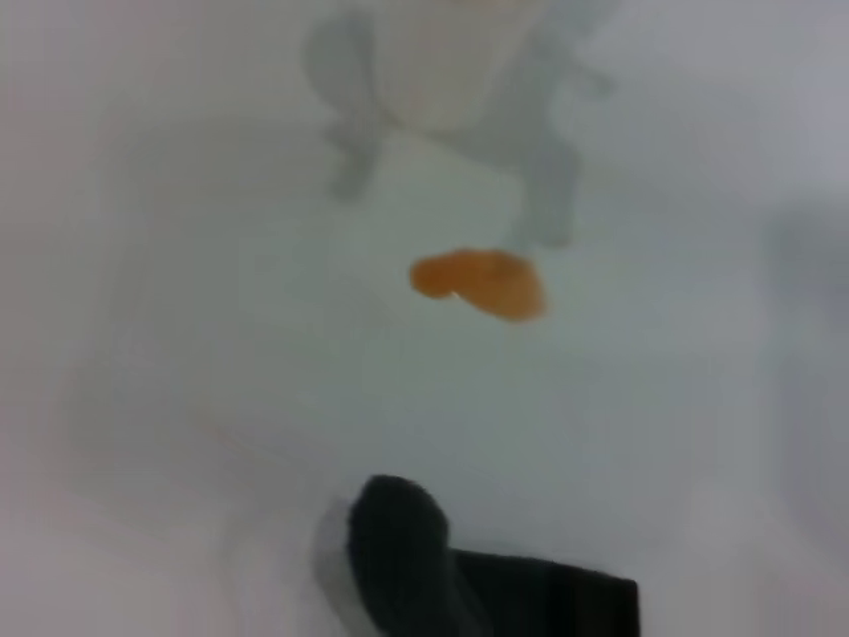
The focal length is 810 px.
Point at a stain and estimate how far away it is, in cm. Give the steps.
Pixel: (494, 279)
Edges: (420, 260), (544, 298)
Size in pixels = sqrt((544 - 420)**2 + (298 - 260)**2) = 130 px
True size ~ 5.2 cm
Distance from the camera = focal length * true size / size in pixels = 810 * 5.2 / 130 = 32.4 cm
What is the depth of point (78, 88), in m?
0.329
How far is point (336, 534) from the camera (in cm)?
25.9
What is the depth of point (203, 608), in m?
0.241
